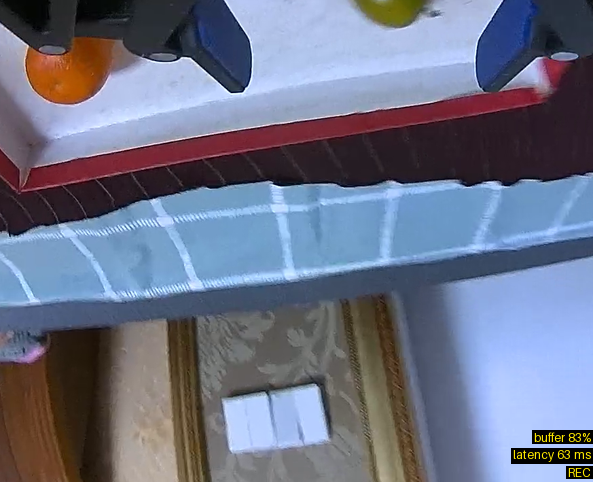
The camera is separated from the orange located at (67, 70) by 21 cm.
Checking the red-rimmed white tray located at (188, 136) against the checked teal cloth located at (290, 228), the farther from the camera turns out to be the checked teal cloth.
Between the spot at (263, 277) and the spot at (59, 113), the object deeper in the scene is the spot at (263, 277).
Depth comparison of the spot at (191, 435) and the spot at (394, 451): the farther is the spot at (191, 435).
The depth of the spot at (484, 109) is 25 cm.
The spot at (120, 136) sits 28 cm from the camera.
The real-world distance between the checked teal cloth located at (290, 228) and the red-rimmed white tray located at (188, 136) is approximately 17 cm.
